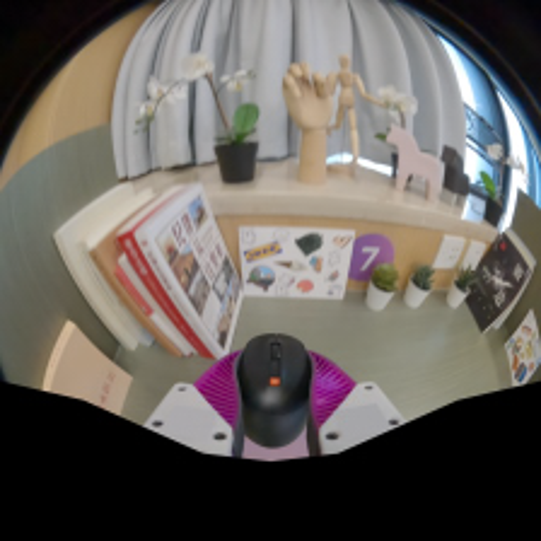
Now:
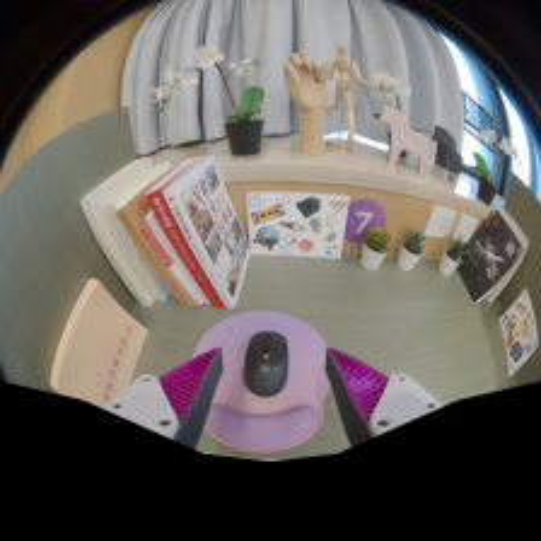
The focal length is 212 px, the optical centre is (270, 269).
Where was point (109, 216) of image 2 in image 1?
[83, 254]
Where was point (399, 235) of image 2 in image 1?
[407, 270]
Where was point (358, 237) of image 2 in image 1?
[363, 275]
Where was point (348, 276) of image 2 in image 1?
[352, 319]
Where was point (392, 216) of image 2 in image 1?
[400, 250]
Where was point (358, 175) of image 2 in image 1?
[365, 206]
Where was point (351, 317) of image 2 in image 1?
[356, 367]
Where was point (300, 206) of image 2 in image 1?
[300, 243]
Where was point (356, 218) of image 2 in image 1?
[361, 254]
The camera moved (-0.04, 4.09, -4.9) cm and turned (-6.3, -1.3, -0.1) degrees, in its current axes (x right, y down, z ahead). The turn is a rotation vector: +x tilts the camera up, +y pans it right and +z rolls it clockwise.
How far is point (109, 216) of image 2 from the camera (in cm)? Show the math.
Match in image 1: (83, 254)
Lens distortion: too large to triangulate
Depth by eye ≈ 26.2 cm
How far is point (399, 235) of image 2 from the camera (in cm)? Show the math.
Match in image 1: (407, 270)
Lens distortion: too large to triangulate
Depth by eye ≈ 44.3 cm
